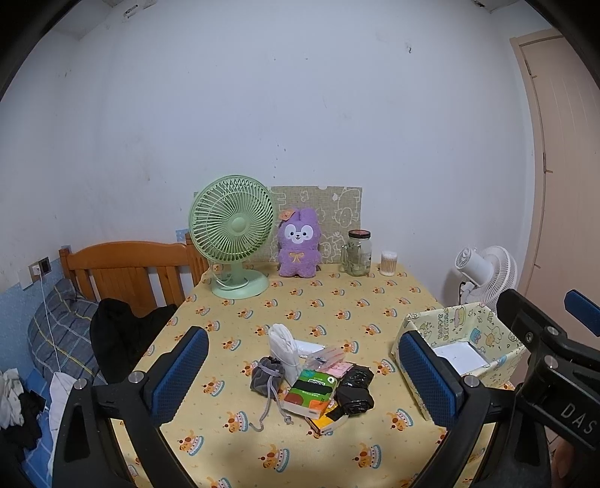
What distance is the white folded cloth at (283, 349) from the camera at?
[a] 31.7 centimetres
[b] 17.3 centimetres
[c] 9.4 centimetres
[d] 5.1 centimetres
a
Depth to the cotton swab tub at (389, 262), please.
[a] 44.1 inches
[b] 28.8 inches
b
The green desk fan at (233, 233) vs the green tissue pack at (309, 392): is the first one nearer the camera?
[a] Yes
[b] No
b
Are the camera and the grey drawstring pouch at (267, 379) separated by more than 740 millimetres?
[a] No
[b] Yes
a
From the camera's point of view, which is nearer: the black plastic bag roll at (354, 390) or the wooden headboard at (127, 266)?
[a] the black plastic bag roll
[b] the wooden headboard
a
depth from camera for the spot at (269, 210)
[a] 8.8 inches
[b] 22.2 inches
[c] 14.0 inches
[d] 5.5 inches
b
